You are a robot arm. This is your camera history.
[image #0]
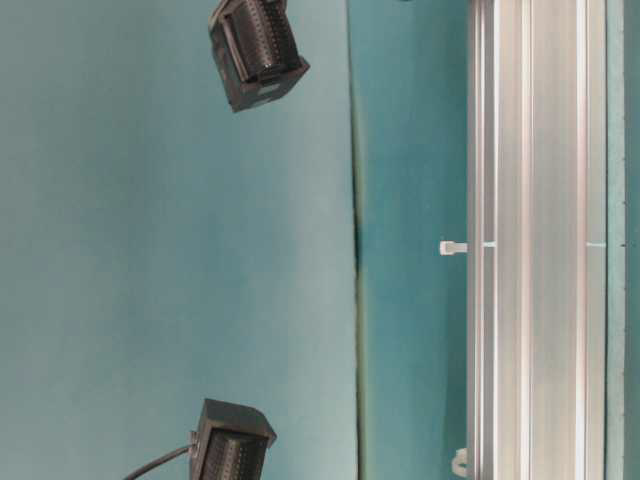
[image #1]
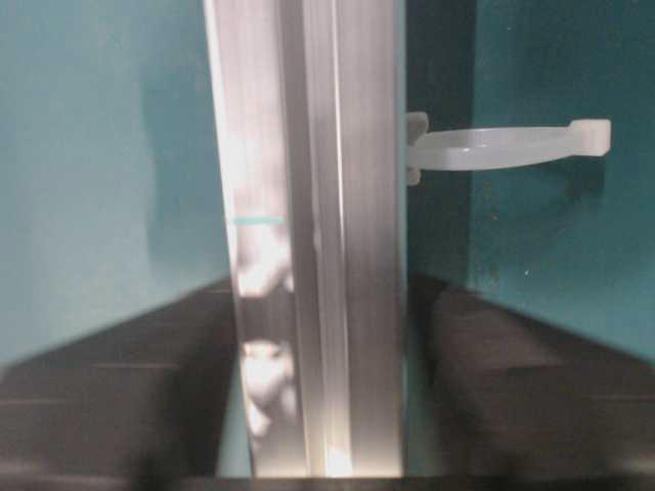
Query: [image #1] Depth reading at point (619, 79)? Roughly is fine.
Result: About 15 cm.
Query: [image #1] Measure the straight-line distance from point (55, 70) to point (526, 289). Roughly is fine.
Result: About 12 cm.
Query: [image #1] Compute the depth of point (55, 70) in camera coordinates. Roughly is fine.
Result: About 15 cm.
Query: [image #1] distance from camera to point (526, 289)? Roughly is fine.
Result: About 17 cm.
